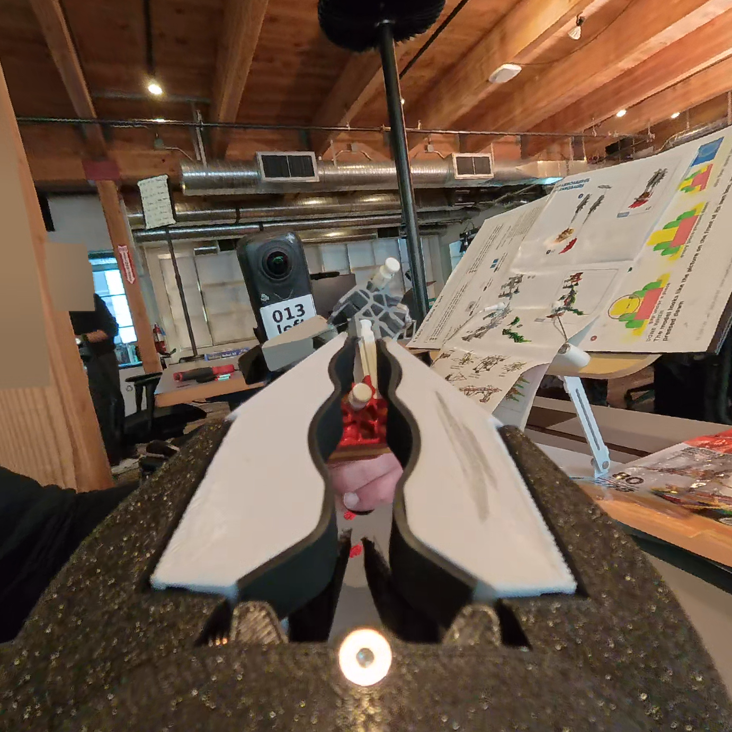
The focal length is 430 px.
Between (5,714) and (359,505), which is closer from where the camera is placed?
(5,714)

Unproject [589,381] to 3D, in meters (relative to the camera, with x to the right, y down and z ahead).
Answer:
(1.217, 0.095, 2.314)

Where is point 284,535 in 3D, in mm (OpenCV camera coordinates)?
(-13, 28, 69)

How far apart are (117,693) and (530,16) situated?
16.849 feet

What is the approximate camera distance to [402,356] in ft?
0.398

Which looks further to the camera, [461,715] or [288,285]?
[288,285]

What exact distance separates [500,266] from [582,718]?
64.2cm

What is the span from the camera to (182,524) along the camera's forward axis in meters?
0.071

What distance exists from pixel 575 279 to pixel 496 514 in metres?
0.487

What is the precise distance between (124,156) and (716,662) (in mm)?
6122

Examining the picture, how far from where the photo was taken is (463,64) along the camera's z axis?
4722mm

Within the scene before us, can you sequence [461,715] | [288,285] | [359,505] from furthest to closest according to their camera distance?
1. [288,285]
2. [359,505]
3. [461,715]

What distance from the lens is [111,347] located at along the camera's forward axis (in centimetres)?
257.9

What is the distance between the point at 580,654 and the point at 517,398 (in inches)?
15.83

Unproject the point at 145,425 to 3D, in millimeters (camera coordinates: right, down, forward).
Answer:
(-1245, 345, 2410)

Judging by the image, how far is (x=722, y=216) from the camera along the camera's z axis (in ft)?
1.277

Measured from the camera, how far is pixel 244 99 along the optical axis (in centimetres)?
472.2

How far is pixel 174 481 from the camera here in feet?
0.260

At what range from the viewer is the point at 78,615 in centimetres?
5.8

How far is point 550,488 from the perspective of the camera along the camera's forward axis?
0.257 ft

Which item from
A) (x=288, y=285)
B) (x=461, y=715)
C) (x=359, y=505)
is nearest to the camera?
(x=461, y=715)

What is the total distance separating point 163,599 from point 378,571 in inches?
14.09
